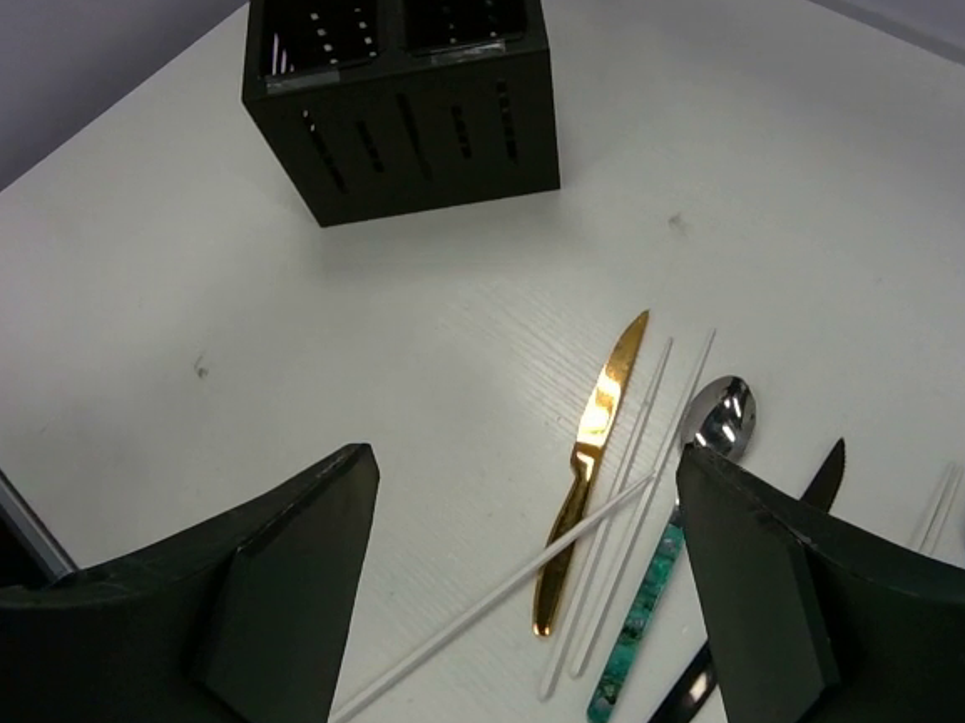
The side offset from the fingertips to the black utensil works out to 8 centimeters to the right.
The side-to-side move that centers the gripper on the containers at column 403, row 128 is 8 centimeters to the left.
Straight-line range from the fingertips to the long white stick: 25 centimeters.
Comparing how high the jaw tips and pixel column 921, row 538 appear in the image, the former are higher.
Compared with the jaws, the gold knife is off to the right.
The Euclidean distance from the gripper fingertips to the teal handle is 25 centimeters.
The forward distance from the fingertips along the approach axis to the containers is 31 centimeters.
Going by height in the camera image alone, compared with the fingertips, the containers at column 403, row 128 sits higher.
